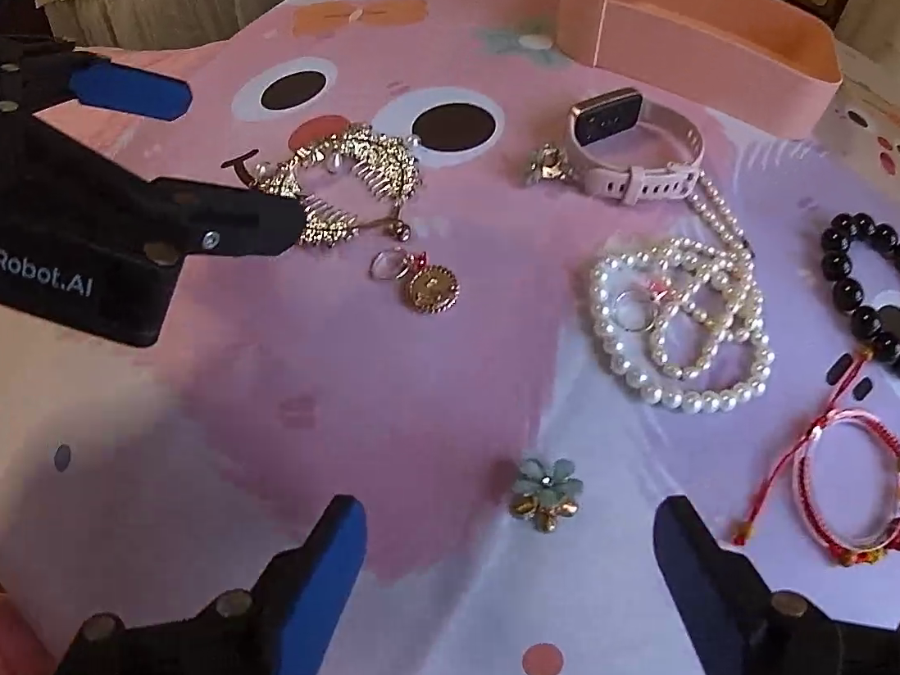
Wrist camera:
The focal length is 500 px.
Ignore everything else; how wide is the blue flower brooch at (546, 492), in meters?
0.022

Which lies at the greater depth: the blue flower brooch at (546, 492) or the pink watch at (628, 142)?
pink watch

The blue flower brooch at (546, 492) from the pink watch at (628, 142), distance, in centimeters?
17.5

